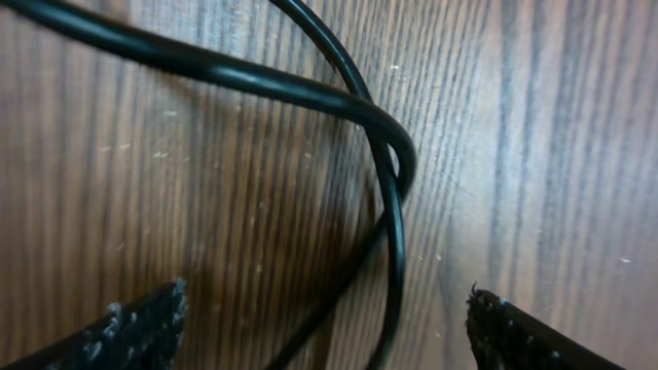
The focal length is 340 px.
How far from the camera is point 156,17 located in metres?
0.093

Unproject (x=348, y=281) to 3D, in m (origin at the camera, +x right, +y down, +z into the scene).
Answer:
(0.006, 0.034, 0.118)

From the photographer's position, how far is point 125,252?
0.346 feet

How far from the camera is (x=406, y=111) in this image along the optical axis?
0.359 feet

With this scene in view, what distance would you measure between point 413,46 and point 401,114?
0.070 ft

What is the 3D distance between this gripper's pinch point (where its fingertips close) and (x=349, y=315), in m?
0.032

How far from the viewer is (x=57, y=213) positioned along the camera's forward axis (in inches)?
3.93

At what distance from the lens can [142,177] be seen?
101mm

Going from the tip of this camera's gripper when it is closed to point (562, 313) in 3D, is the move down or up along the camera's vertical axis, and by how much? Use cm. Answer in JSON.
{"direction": "down", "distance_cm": 2.0}

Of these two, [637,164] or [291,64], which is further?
[637,164]

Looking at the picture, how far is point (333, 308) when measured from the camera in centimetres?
12.1

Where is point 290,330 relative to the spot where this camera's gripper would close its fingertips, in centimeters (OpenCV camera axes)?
(-1.3, 1.9, 2.5)

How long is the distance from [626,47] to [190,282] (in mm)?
171

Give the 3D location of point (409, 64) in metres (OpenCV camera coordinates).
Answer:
(0.025, -0.039, 0.106)

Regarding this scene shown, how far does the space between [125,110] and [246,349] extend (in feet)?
0.292

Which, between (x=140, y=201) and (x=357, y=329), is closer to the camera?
(x=140, y=201)

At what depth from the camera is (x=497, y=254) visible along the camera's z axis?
12.7 centimetres

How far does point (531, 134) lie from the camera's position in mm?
118

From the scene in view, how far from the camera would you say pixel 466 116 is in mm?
113

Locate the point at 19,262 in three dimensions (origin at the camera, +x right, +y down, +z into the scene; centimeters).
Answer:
(-9.5, 2.4, 10.1)

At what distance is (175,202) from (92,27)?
53 millimetres

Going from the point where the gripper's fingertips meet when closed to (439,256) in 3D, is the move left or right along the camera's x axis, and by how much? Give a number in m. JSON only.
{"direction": "right", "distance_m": 0.041}

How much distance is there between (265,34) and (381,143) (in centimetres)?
4.8

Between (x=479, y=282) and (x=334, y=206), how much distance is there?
66 millimetres
